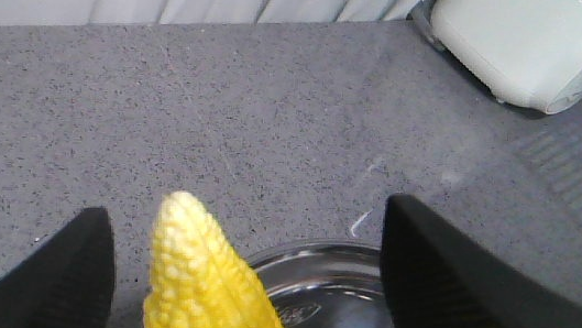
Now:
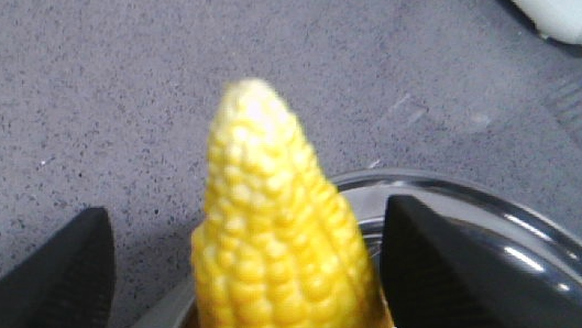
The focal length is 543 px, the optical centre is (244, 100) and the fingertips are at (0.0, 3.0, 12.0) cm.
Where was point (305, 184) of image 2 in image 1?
[217, 263]
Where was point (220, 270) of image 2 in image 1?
[160, 326]
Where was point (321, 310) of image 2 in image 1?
out of view
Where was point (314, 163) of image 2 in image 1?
[226, 247]
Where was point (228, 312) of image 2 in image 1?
out of view
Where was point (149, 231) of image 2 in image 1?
[129, 298]
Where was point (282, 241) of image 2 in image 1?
[200, 305]
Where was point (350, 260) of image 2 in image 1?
[251, 316]
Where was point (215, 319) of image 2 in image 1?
out of view
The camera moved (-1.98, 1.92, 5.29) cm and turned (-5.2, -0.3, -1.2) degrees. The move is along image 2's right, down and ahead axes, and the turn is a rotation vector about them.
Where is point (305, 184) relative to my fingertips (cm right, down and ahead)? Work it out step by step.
Match in image 1: (217, 263)
Lens distortion: small
Without the rotation = (217, 263) rotated by (5.2, 0.3, 1.2) degrees = (218, 210)
Parallax in x = 218 - 305 = -87 px
Pixels from centre = 218 - 244 = -26 px
Depth = (focal length × move right - pixels from centre × move ahead) / parallax = (543 × (-1.98) - (-26) × 5.29) / (-87) = (-1075.14 - (-137.54)) / (-87) = -937.6 / (-87) = 10.8 cm
Right of the camera = (x - centre x) × depth / focal length = (305 - 244) × 10.8 / 543 = 1.2 cm
Down from the camera = (y - centre y) × depth / focal length = (184 - 100) × 10.8 / 543 = 1.7 cm
From the fingertips = (right, down, depth) - fingertips = (1.2, 1.7, 10.8) - (0.0, 3.0, 12.0) = (1.2, -1.3, -1.2) cm
Is that point where the fingertips would close? maybe
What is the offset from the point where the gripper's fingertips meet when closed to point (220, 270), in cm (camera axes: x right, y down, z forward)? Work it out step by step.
Match in image 1: (160, 326)
Lens distortion: small
Without the rotation = (160, 326) rotated by (5.2, 0.3, 1.2) degrees = (162, 268)
Parallax in x = 162 - 220 = -58 px
Pixels from centre = 162 - 244 = -82 px
Depth = (focal length × move right - pixels from centre × move ahead) / parallax = (543 × (-1.98) - (-82) × 5.29) / (-58) = (-1075.14 - (-433.78)) / (-58) = -641.36 / (-58) = 11.1 cm
Right of the camera = (x - centre x) × depth / focal length = (220 - 244) × 11.1 / 543 = -0.5 cm
Down from the camera = (y - centre y) × depth / focal length = (270 - 100) × 11.1 / 543 = 3.5 cm
From the fingertips = (right, down, depth) - fingertips = (-0.5, 3.5, 11.1) - (0.0, 3.0, 12.0) = (-0.5, 0.5, -0.9) cm
Is that point where the fingertips would close? yes
